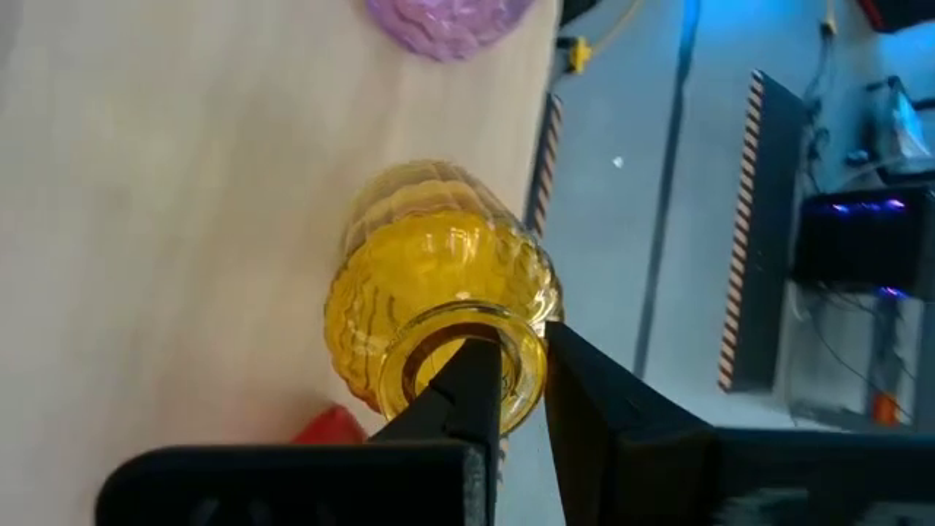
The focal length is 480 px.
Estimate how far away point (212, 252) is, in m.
0.168
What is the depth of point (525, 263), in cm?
10.8
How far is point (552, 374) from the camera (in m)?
0.091
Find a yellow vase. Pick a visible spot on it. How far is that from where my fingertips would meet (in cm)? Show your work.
Where the fingertips would meet: at (523, 345), depth ≈ 10.9 cm
Yellow vase: at (446, 278), depth ≈ 10.2 cm
Forward = object depth − fingertip depth = 10.2 − 10.9 = -0.7 cm
Right of the fingertips ≈ -1.7 cm
Down from the fingertips ≈ -1.6 cm
Straight-line distance = √(forward² + right² + down²) = √((-0.7)² + (-1.7)² + (-1.6)²) = 2.4 cm
